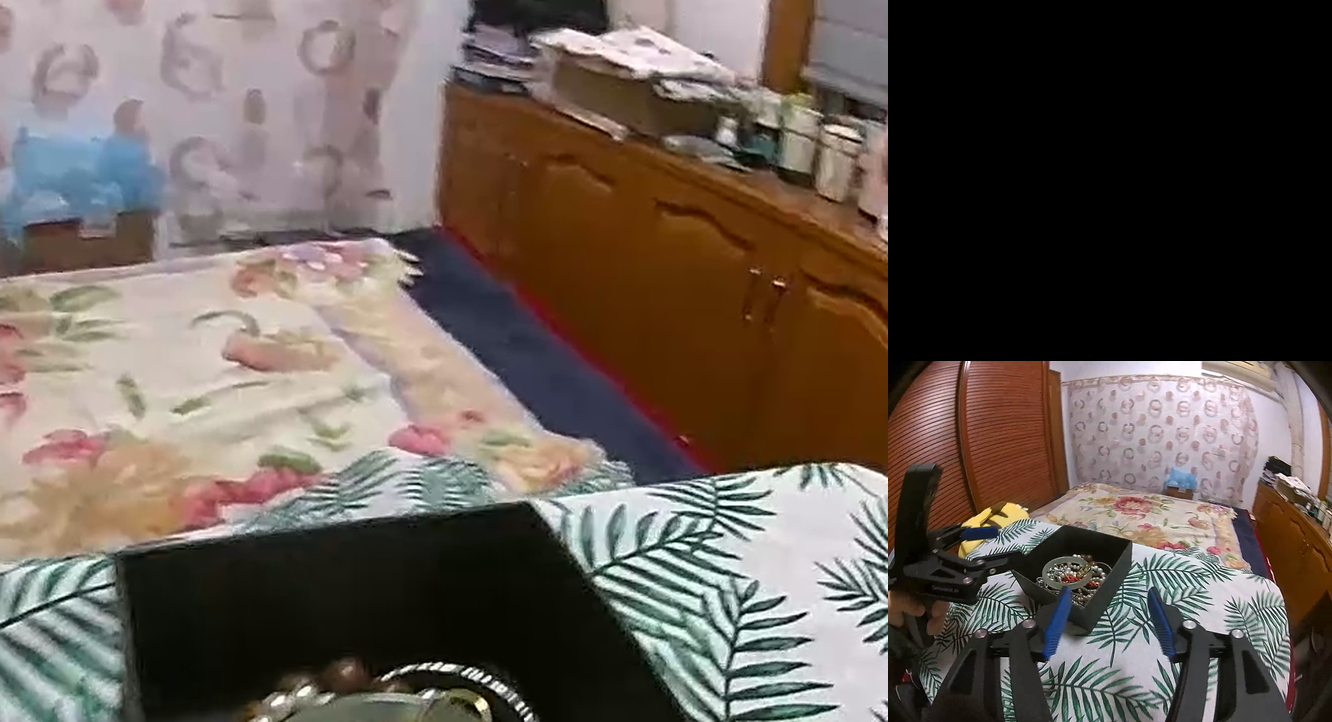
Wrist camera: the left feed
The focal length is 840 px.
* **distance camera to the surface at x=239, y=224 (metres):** 2.10
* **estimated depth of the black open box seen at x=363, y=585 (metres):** 0.24
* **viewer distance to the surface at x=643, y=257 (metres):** 1.74
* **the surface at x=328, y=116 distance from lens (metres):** 2.10
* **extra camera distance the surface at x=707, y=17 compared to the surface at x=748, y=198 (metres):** 0.49
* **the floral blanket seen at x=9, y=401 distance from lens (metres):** 0.90
